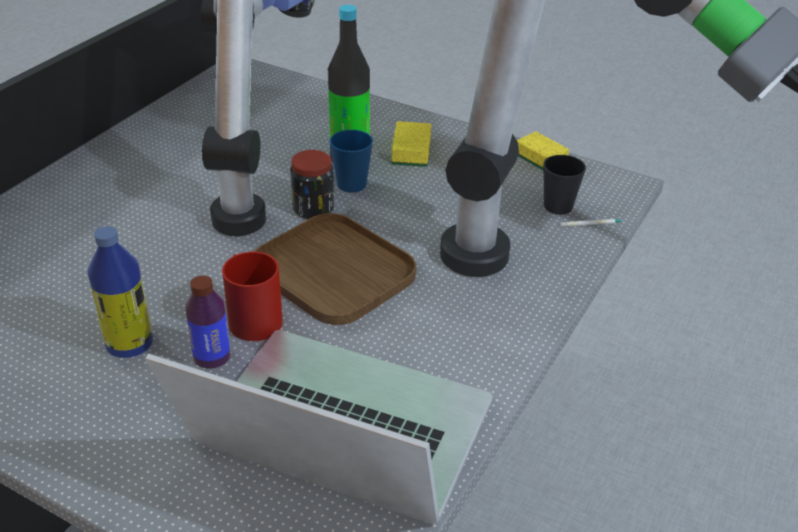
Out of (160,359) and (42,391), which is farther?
(42,391)

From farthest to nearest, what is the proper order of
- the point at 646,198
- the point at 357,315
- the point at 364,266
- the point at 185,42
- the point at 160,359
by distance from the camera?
the point at 185,42
the point at 646,198
the point at 364,266
the point at 357,315
the point at 160,359

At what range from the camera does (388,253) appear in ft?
5.095

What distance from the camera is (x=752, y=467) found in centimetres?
235.4

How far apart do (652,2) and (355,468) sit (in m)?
0.712

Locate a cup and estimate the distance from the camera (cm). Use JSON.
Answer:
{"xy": [562, 182], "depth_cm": 160.4}

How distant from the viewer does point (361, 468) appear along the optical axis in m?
1.075

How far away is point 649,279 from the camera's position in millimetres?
2938

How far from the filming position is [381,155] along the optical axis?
1802mm

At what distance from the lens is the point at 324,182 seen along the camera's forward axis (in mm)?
1586

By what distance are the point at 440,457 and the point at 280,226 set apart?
57.8 cm

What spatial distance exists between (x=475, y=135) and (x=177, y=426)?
59.5 cm

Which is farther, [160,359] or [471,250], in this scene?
[471,250]

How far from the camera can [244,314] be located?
4.437 feet

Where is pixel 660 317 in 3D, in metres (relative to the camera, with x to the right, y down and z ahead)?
(0.786, 0.156, 2.796)

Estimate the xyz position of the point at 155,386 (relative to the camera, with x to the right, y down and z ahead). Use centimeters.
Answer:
(-34.3, 16.9, 130.9)

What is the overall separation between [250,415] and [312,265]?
1.592 feet

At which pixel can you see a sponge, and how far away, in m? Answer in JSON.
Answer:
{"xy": [539, 149], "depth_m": 1.769}

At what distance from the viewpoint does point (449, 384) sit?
130.7cm
